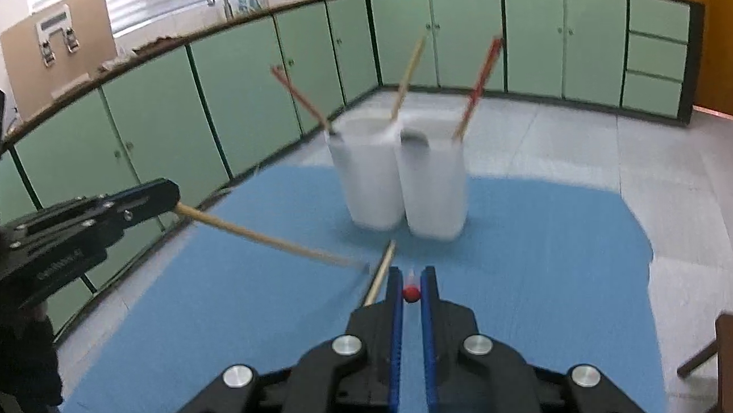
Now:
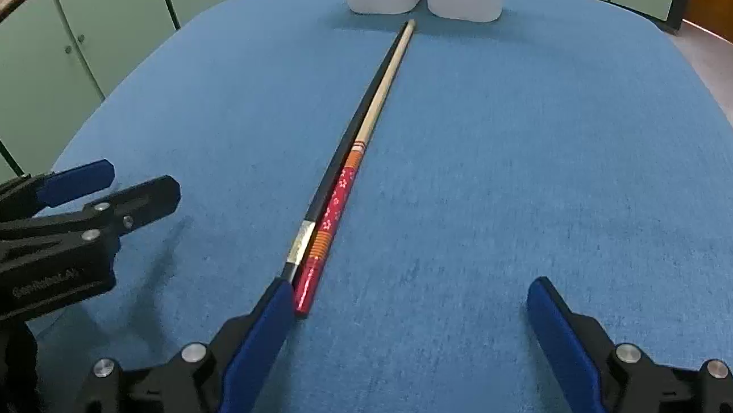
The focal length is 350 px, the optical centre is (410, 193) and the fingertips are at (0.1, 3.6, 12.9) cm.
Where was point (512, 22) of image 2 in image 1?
[474, 235]
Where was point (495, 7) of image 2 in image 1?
[457, 226]
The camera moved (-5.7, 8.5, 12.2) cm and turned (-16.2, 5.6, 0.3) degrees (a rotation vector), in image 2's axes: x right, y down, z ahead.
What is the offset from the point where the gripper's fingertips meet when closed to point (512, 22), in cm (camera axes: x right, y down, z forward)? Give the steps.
Match in image 1: (474, 235)
Lens distortion: too large to triangulate
Depth ~ 26.6 cm
Right of the camera ~ 8.7 cm
Down from the camera ~ -14.6 cm
Offset = (right, down, depth) - fingertips = (8.7, -14.6, 26.6) - (0.1, 3.6, 12.9) = (8.6, -18.2, 13.7) cm
Between the fingers? no
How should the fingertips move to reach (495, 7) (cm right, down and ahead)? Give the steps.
Match in image 1: (457, 226)
Lens distortion: too large to triangulate
Depth ~ 25.8 cm
Right of the camera ~ 7.1 cm
Down from the camera ~ -15.6 cm
Offset = (right, down, depth) - fingertips = (7.1, -15.6, 25.8) - (0.1, 3.6, 12.9) = (7.0, -19.2, 12.9) cm
Between the fingers? no
